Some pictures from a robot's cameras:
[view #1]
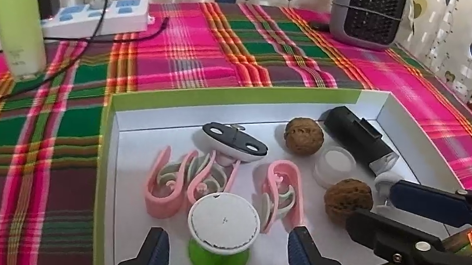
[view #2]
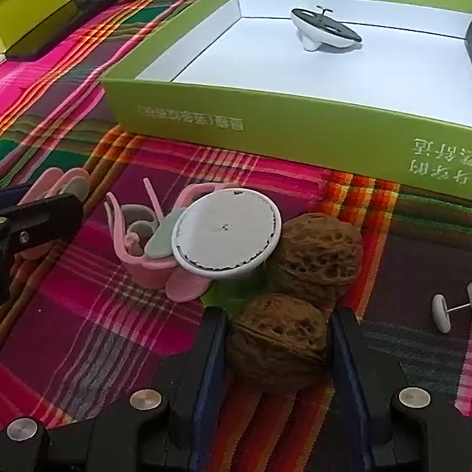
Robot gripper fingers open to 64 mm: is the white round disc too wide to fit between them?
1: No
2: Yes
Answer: 1
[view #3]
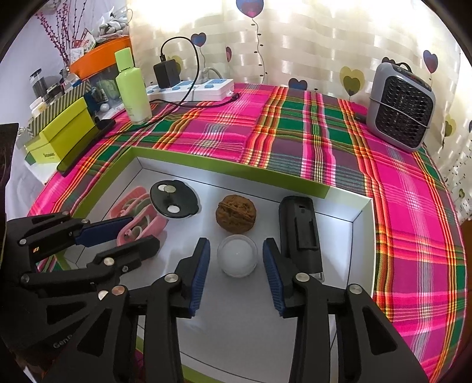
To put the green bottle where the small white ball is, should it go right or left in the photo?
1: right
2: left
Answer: 1
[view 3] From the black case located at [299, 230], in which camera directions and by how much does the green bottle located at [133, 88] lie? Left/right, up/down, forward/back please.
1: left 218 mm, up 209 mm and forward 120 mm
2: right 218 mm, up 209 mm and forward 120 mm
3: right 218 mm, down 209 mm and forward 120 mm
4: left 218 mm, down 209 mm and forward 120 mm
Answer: 1
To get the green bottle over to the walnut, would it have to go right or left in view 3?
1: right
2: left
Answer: 1
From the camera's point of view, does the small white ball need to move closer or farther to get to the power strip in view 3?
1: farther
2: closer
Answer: 1
